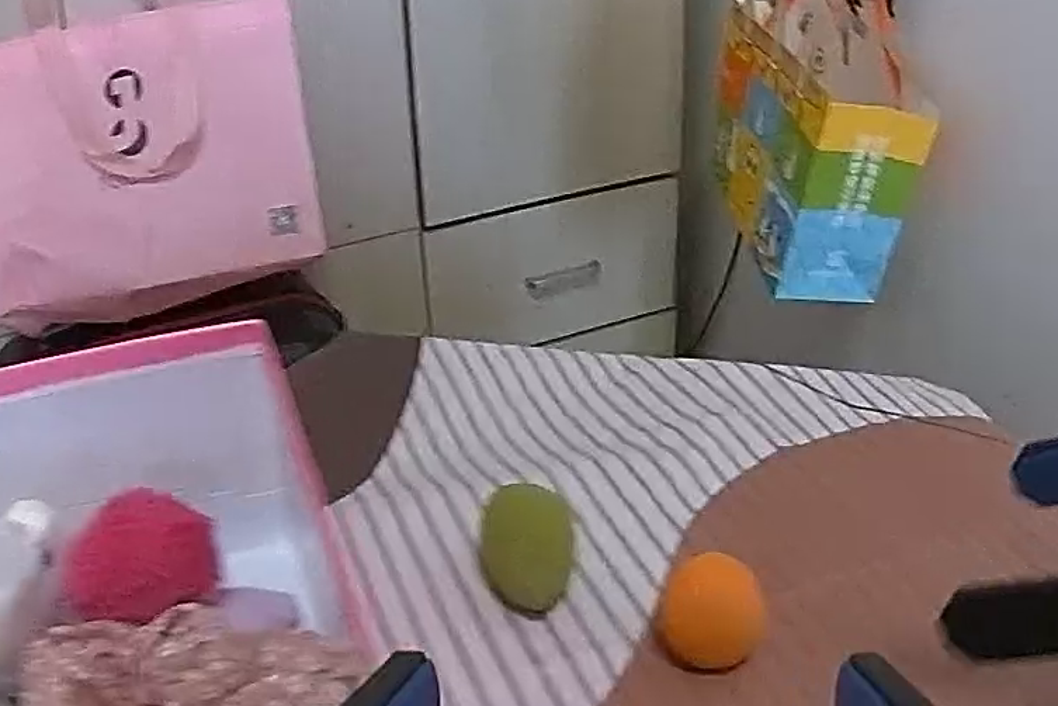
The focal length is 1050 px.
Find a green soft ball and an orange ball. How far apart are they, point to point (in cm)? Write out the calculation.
Green soft ball: pixel (527, 546), depth ≈ 40.7 cm
Orange ball: pixel (710, 613), depth ≈ 37.9 cm
Difference in the image plane ≈ 7.2 cm
Depth difference = 40.7 - 37.9 = 2.8 cm
Straight-line distance = √(difference in the image plane² + depth difference²) = √(7.2² + 2.8²) = 7.7 cm
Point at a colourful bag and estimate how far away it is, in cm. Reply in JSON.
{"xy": [821, 180], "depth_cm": 85.1}
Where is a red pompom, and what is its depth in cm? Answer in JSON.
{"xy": [139, 553], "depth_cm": 32.5}
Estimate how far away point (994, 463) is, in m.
0.516
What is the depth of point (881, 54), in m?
0.869
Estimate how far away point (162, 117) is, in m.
0.832
